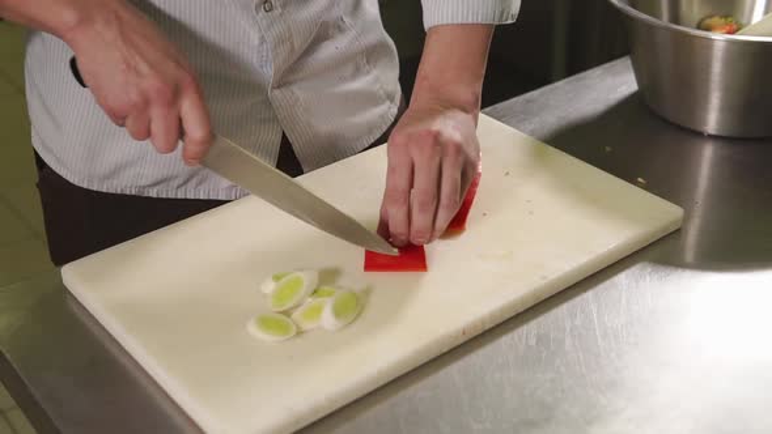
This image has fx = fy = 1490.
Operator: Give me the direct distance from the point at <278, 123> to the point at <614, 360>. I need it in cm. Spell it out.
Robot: forty-four centimetres
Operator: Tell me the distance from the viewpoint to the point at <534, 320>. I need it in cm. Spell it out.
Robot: one hundred twenty-eight centimetres
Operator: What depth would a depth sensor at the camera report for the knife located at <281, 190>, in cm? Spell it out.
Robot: one hundred thirty-one centimetres
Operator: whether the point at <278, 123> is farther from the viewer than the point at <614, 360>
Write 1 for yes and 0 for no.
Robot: 1
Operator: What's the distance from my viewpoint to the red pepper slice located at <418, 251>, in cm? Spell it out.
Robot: one hundred thirty-four centimetres
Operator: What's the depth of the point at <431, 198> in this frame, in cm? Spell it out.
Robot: one hundred thirty-four centimetres
